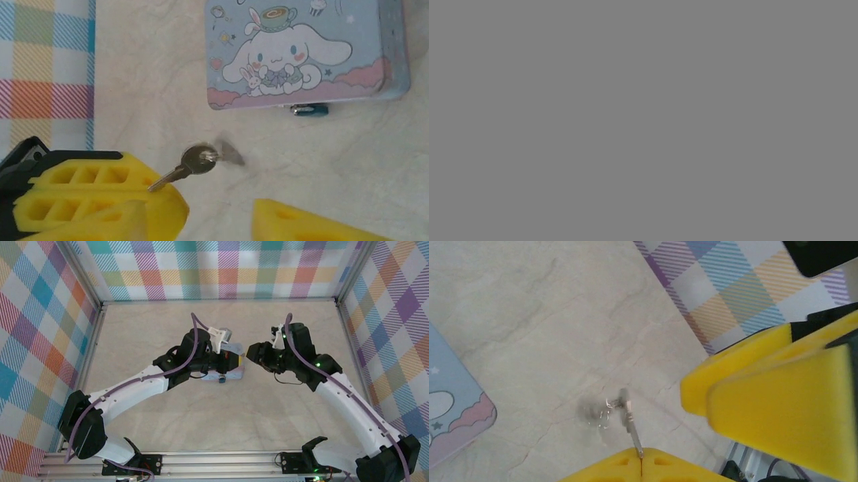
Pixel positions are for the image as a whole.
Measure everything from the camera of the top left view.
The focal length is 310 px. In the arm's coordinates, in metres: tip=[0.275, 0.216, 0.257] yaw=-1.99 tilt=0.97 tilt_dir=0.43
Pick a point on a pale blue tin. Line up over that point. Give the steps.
Pale blue tin: at (299, 27)
Spot straight below the gripper: (415, 162)
Offset right in the picture ≈ -0.055 m
Offset up in the picture ≈ 0.113 m
Picture right, in the arm's axes = (cos(yaw), sin(yaw)) = (cos(-1.99), sin(-1.99)) = (-0.407, -0.913)
Picture up, in the arm's axes = (-sin(yaw), cos(yaw)) = (0.913, -0.407)
Move = offset right × picture right + offset up × picture up = -0.055 × (-0.407, -0.913) + 0.113 × (0.913, -0.407) = (0.126, 0.004) m
New position = tip + move = (0.275, 0.216) + (0.126, 0.004) = (0.401, 0.220) m
Length of the move = √(0.126² + 0.004²) = 0.126 m
Lined up to begin with (within 0.02 m)? 0.126 ≥ 0.02, so no
